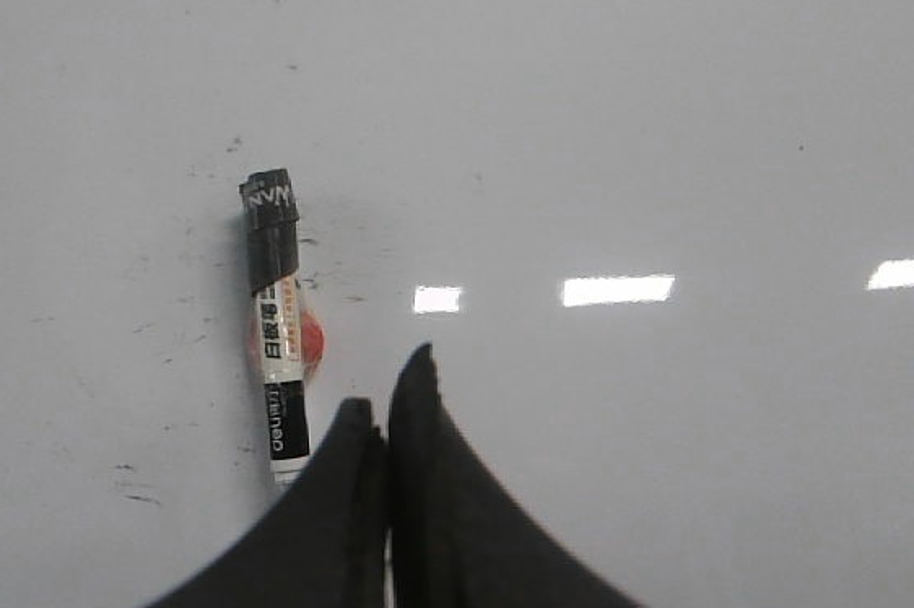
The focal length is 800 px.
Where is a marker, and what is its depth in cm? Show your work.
Location: (269, 200)
Endpoints: (256, 332), (302, 327)
Size in pixels = sqrt((302 - 256)^2 + (332 - 327)^2) = 46 px
Physical size ≈ 1.7 cm
Depth = focal length * physical size / size in pixels = 800 * 1.7 / 46 = 29.6 cm
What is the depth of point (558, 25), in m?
0.34
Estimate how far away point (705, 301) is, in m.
0.33
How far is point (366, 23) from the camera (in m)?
0.34
